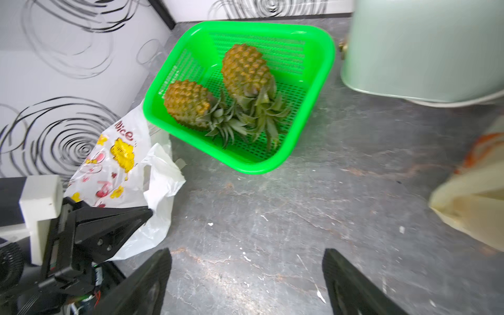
[request] Teleop check — nudging the hand 0.2 m forward, would it still be short of the pineapple at 200,112? Return a boolean.
[reply] True
[request] The green basket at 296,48: nearer than 0.3 m to the end effector's fingertips? Return a boolean.
[reply] False
[request] For alignment with the pineapple at 200,112, would you move the gripper left or right?
[reply] For the pineapple at 200,112, it's left.
